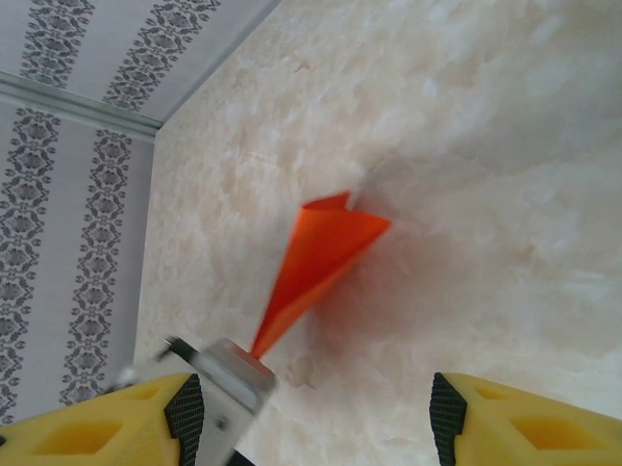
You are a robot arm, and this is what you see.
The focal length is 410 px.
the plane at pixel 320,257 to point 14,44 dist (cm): 67
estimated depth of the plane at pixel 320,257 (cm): 29
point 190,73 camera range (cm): 71
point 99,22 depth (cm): 59
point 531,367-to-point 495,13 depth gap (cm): 5
